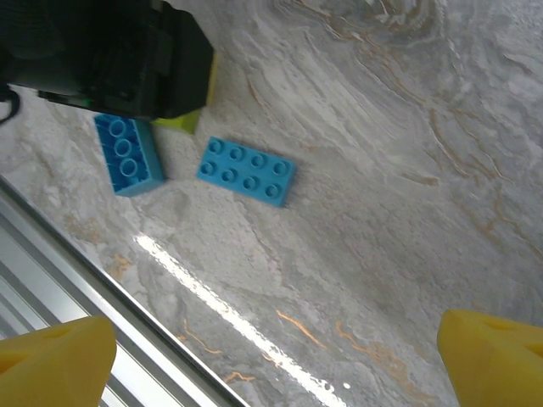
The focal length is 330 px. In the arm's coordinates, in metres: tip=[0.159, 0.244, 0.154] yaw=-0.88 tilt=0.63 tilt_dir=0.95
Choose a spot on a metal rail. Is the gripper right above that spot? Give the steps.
Metal rail: pixel (51, 280)
Going straight down, the gripper lands at: (312, 286)
Gap right in the picture: about -0.210 m
Gap up in the picture: about 0.005 m
Picture right, in the arm's axes = (cos(yaw), sin(yaw)) = (cos(-0.88), sin(-0.88)) = (0.637, -0.771)
Picture up, in the arm's axes = (-sin(yaw), cos(yaw)) = (0.771, 0.637)
Move = gap right * picture right + gap up * picture up = -0.210 * (0.637, -0.771) + 0.005 * (0.771, 0.637) = (-0.130, 0.165) m
New position = tip + move = (0.159, 0.244) + (-0.130, 0.165) = (0.029, 0.409) m
Length of the move = sqrt((-0.130)^2 + 0.165^2) = 0.210 m
Lined up (within 0.02 m)? 0.210 >= 0.02, so no
